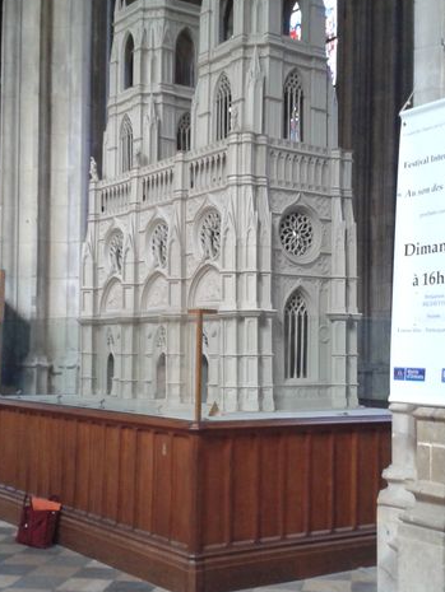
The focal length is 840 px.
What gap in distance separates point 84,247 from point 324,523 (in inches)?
210

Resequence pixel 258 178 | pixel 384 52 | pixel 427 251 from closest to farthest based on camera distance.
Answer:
pixel 427 251 < pixel 258 178 < pixel 384 52

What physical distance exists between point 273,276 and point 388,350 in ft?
31.2

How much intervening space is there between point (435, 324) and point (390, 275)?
42.3 feet

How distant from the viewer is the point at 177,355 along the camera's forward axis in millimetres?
8810

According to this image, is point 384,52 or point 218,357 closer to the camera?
point 218,357

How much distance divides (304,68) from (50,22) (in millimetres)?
4429

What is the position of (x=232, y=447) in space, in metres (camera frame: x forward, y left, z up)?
(5.84, -0.07, -1.05)

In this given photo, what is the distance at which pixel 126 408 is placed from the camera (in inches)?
353

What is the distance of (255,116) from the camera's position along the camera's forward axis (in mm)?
8446

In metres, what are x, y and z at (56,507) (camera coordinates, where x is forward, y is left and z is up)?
(6.99, 1.39, -1.77)

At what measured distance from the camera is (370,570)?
619 cm

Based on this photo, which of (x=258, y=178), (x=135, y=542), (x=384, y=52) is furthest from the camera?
(x=384, y=52)

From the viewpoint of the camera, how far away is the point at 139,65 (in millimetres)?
10168

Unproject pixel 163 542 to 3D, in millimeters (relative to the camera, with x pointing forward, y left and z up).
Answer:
(5845, 410, -1730)

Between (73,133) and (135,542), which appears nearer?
(135,542)

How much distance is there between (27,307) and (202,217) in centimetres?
370

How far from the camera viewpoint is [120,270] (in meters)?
9.89

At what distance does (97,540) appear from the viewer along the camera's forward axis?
6.46 metres

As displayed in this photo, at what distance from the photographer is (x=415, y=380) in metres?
5.01

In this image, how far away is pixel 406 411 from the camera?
17.3 feet

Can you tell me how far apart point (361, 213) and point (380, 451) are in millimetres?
12276

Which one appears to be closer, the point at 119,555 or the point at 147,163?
the point at 119,555
